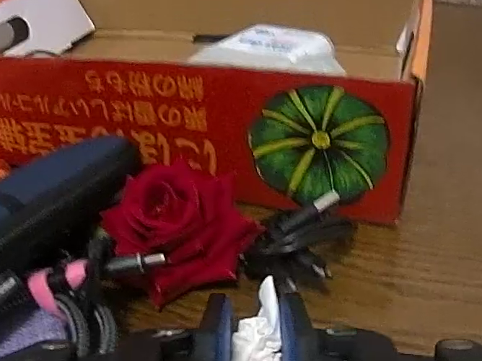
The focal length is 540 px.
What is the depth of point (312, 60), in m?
0.309
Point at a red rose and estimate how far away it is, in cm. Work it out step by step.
Pixel: (174, 210)
Edges: (147, 167), (213, 282)
Size in pixels = sqrt((213 - 147)^2 + (282 - 167)^2) = 133 px
Physical size: about 5.3 cm
Distance = focal length * physical size / size in pixels = 540 * 5.3 / 133 = 21.5 cm
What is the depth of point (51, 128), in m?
0.263
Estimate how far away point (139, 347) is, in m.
0.089
